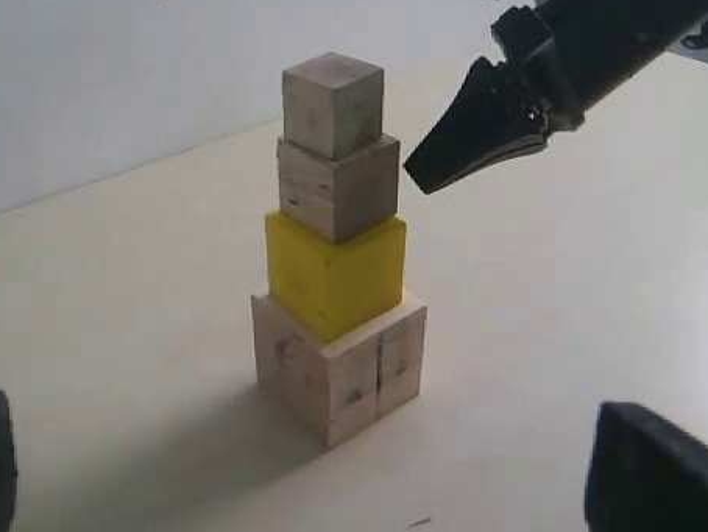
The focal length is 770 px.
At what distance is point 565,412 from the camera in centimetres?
51.2

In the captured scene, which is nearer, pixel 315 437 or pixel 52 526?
pixel 52 526

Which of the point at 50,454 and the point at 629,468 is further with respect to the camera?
the point at 50,454

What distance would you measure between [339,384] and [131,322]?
8.03 inches

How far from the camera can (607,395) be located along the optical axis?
52.5 cm

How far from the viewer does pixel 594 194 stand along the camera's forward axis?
0.732 meters

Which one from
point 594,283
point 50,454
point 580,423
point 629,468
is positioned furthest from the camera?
point 594,283

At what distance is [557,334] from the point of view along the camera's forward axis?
57.3 cm

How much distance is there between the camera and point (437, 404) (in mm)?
514

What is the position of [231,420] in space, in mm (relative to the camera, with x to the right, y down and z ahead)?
(-80, 101, 499)

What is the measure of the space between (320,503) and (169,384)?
0.464 ft

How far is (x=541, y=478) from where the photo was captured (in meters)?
0.469

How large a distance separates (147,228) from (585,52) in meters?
0.419

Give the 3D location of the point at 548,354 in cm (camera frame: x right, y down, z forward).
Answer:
(13.6, 6.2, 55.5)

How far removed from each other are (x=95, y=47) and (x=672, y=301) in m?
0.532

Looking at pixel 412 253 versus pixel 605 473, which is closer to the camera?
pixel 605 473

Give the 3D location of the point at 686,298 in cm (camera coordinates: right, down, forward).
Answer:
(25.2, 2.4, 60.8)

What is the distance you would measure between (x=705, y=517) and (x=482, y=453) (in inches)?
15.75

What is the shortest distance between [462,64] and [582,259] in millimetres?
427

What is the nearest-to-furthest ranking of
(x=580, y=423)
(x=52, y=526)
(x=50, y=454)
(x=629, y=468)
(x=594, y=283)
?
(x=629, y=468)
(x=52, y=526)
(x=50, y=454)
(x=580, y=423)
(x=594, y=283)

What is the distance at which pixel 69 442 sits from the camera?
0.482 meters

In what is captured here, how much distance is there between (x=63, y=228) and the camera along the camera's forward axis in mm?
676

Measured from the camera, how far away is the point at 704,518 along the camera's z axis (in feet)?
0.309
